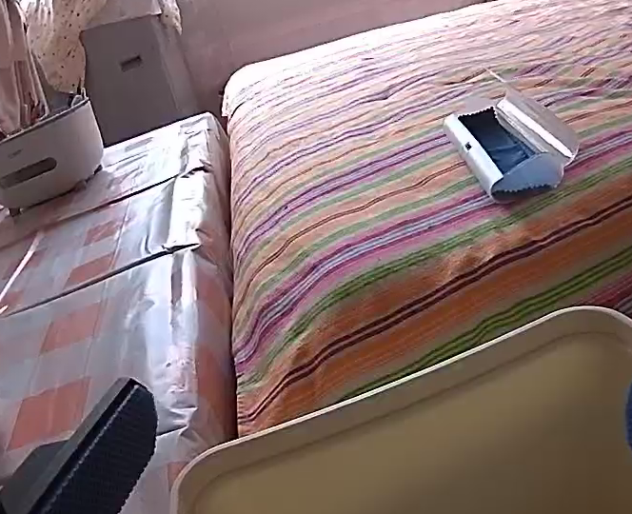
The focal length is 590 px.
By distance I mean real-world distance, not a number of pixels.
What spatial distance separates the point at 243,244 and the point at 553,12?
0.90 metres

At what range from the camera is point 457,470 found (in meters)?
0.26

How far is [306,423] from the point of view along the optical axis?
244mm

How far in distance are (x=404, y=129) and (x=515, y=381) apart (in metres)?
0.37

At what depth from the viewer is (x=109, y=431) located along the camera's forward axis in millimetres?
99

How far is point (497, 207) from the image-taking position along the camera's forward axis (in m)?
0.38

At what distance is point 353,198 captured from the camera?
0.47 m

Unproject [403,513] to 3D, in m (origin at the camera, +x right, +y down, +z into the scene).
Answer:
(0.040, 0.127, 0.267)

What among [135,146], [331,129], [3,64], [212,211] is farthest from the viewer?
[3,64]

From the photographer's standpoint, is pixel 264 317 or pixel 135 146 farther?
pixel 135 146

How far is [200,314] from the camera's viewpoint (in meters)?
0.40

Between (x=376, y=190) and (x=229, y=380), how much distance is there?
193mm

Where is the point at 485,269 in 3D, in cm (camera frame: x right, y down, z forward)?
(9.8, 0.8, 32.9)

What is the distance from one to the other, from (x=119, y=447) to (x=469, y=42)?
1002 mm

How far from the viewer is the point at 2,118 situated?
1630 mm

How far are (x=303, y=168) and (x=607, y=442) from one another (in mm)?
404

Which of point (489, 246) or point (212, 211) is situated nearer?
point (489, 246)

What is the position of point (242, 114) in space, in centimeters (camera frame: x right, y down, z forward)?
(-13.8, -25.7, 104.4)

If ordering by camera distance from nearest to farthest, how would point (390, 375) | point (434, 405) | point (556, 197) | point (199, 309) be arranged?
point (434, 405), point (390, 375), point (556, 197), point (199, 309)

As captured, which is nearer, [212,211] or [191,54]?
[212,211]

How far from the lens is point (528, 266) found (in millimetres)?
329

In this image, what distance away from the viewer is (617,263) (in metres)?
0.33

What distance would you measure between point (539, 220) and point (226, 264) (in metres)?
0.29
